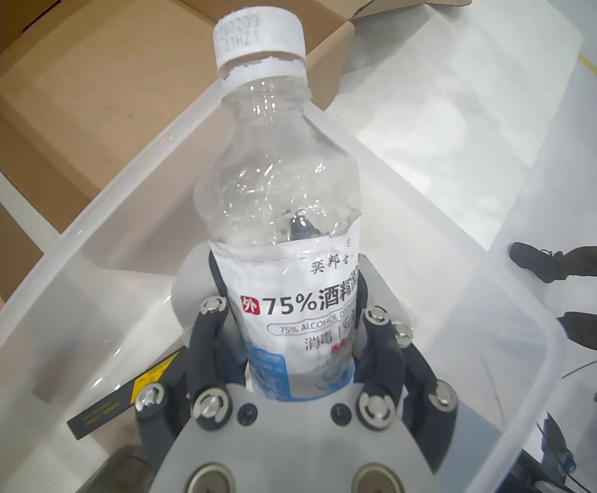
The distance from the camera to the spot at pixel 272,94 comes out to 0.069 m.
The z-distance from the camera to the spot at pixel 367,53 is 0.215 m.
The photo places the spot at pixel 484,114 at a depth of 0.219 m.
